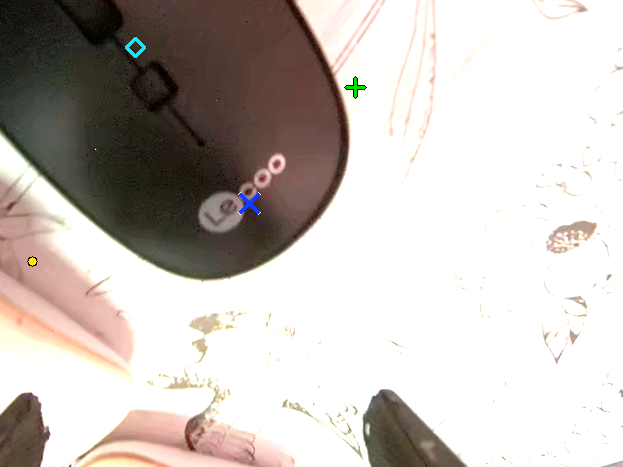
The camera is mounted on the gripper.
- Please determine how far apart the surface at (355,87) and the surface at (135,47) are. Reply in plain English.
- Roughly 6.6 cm in a straight line.
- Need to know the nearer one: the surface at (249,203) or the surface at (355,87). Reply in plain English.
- Going with the surface at (249,203).
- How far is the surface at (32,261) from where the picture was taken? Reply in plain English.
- Roughly 10.3 cm from the viewpoint.
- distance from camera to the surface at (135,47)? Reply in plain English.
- Estimated at 6.7 cm.
